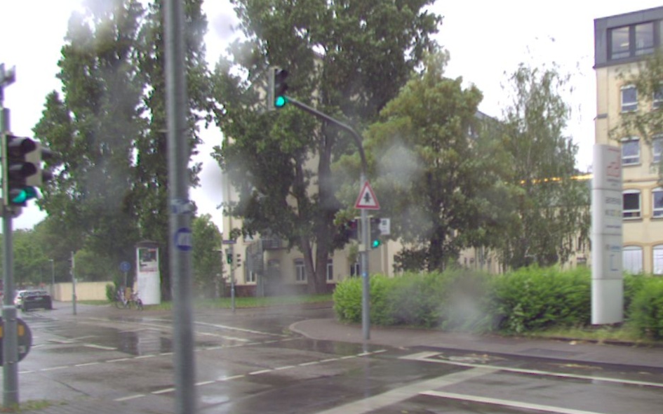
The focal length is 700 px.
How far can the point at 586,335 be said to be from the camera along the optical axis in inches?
577

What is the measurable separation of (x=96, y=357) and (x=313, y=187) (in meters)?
47.7

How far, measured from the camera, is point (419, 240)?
3030 cm

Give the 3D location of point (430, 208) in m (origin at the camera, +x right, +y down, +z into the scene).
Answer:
(4.17, 0.03, 29.24)

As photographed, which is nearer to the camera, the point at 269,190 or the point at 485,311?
the point at 485,311

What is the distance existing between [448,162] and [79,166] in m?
30.9

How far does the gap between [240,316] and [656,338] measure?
27.7m

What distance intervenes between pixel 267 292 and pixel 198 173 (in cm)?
1284

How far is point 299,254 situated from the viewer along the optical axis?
55025 millimetres

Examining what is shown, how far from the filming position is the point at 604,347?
1348 cm

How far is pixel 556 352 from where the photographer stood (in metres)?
13.3

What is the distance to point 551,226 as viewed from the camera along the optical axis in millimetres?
37216

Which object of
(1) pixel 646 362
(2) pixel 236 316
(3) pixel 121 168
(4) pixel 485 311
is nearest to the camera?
(1) pixel 646 362

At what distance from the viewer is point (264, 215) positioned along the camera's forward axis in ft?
178

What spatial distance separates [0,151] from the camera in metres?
8.97

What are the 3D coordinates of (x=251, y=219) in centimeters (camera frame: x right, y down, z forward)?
(-604, 98, 5507)

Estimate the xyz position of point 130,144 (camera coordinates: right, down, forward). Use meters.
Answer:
(-13.98, -4.19, 52.05)

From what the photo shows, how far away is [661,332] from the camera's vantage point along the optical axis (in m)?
13.3

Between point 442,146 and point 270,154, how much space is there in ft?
65.8

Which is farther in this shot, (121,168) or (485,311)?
(121,168)

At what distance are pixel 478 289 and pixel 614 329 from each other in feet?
12.5

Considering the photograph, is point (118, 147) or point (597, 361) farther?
point (118, 147)

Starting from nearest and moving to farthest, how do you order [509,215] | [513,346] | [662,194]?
1. [513,346]
2. [662,194]
3. [509,215]
